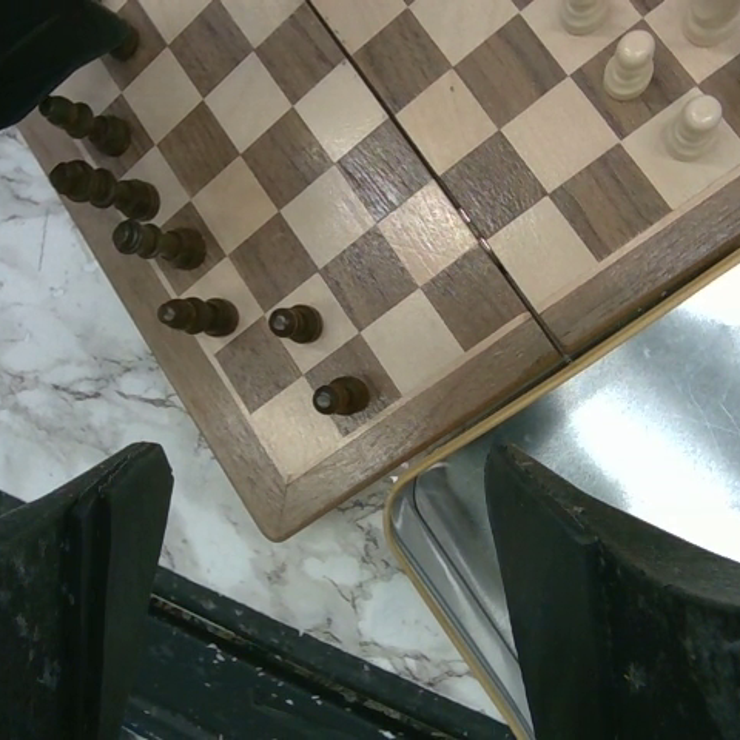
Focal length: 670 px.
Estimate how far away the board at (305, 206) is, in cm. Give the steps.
True span ≈ 14.4 cm
Opposite edges: (131, 316), (407, 143)
Apparent span = √((407 - 131)² + (316 - 143)²) = 326 px
Depth = focal length × true span / apparent span = 670 × 14.4 / 326 = 29.6 cm
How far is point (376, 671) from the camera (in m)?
0.302
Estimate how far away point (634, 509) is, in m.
0.257
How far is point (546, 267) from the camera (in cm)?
24.4
